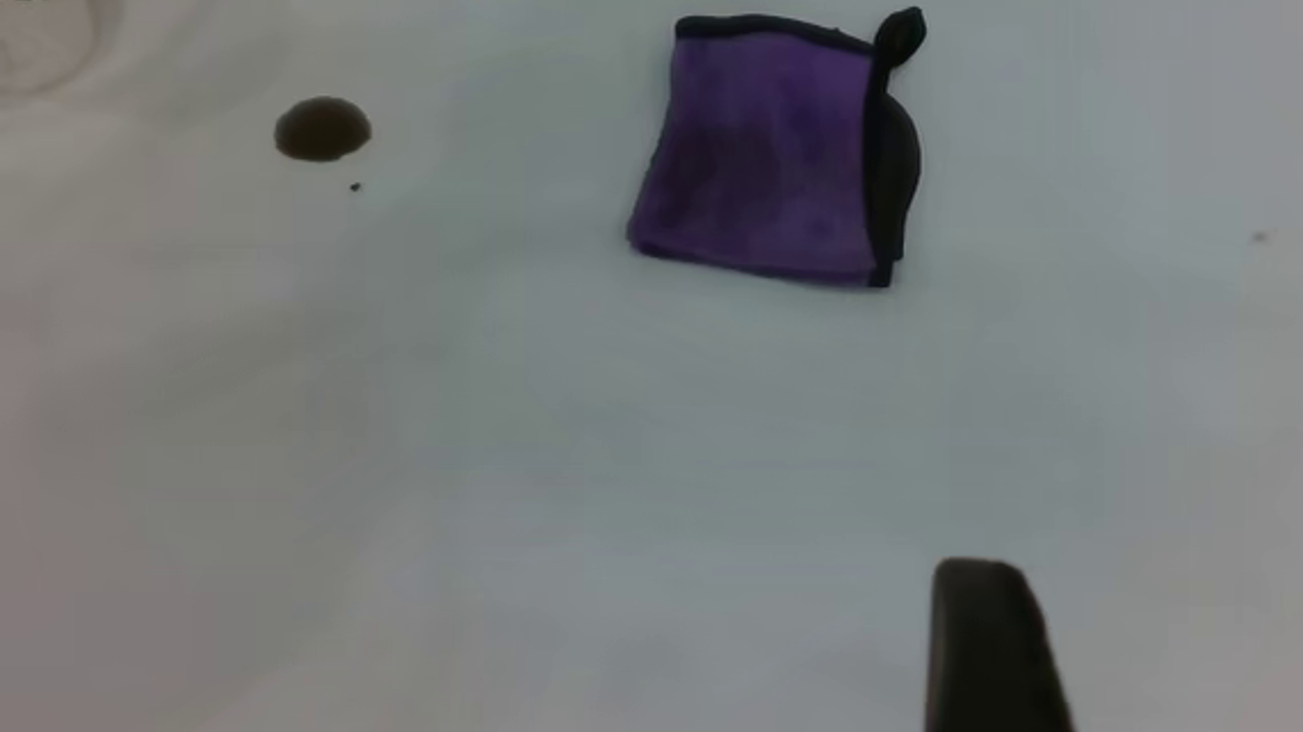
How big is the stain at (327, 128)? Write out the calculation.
Actual size ≈ 4.0 cm
Edge pixels: (277, 128), (370, 128)
Size in the image = 370 - 277 = 93 px
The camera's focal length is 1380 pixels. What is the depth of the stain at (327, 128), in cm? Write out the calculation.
Depth = focal length * actual size / size in the image = 1380 * 4.0 / 93 = 59.4 cm
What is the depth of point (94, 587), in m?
0.49
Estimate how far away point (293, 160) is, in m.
0.59
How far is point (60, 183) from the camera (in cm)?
58.2
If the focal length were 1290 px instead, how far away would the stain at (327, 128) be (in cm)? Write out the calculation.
Depth = focal length * actual size / size in the image = 1290 * 4.0 / 93 = 55.5 cm
